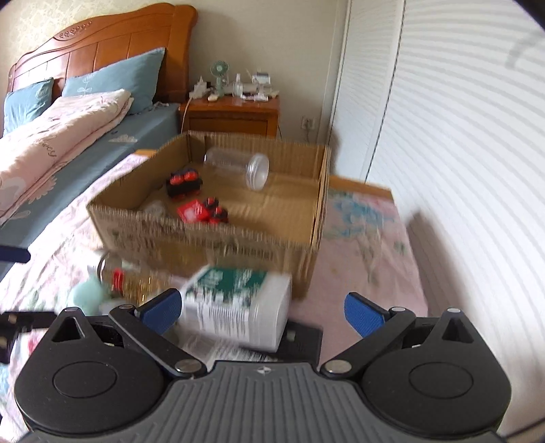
**Find the distance between pixel [403, 67] and the camera. Tell me briefly.**
The image puts pixel [403, 67] at a depth of 19 in.

**Depth estimate for pixel [245, 325], please. Tell me briefly.**
Measured from the camera, pixel [245, 325] is 7 in away.

**is pixel [429, 346] nearer to camera compared to pixel [68, 259]**
yes

**Camera-wise, pixel [340, 399] or pixel [140, 121], which is closer? Use a full sentence.**
Looking at pixel [340, 399] and pixel [140, 121], the camera sits closer to pixel [340, 399].

